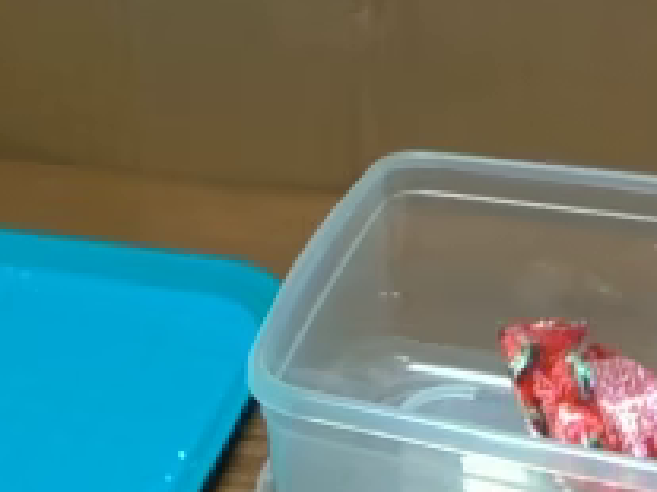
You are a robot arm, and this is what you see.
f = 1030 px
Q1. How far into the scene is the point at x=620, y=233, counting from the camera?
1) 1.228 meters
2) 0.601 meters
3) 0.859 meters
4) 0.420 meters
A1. 4

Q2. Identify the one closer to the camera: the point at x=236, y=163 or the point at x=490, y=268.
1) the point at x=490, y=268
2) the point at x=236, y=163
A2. 1

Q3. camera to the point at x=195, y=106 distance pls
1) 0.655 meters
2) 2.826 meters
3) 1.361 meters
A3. 1

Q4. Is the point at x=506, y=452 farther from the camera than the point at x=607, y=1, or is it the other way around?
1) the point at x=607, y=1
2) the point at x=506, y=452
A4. 1

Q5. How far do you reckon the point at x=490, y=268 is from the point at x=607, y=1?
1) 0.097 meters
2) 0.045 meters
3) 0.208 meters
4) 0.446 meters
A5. 3

